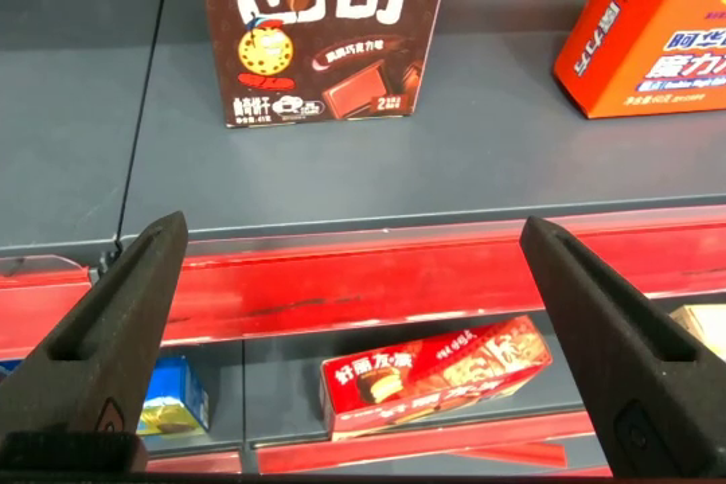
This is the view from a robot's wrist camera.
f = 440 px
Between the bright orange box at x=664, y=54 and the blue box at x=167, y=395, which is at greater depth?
the blue box
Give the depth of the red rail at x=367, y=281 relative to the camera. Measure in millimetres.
186mm
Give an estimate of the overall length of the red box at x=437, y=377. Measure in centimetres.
24.1cm
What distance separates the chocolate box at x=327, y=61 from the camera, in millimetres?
184mm
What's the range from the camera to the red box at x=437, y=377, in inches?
17.8in
